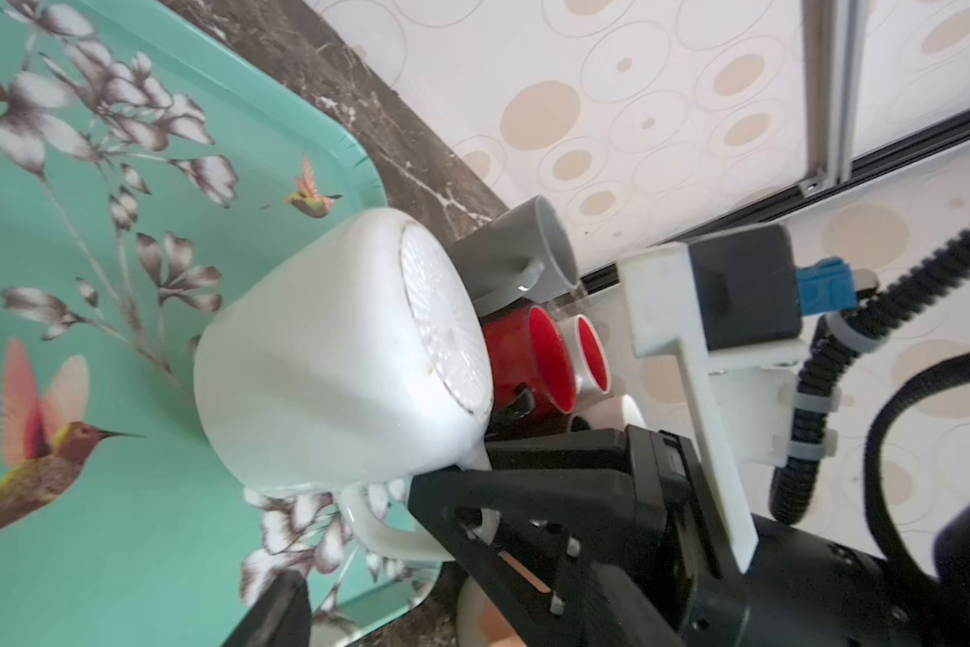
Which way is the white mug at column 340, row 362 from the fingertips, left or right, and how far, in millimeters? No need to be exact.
left by 30 mm
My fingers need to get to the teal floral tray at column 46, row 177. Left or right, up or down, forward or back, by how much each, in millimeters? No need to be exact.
left by 159 mm, then up by 50 mm, then forward by 137 mm
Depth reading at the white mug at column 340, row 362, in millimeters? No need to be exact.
~144 mm
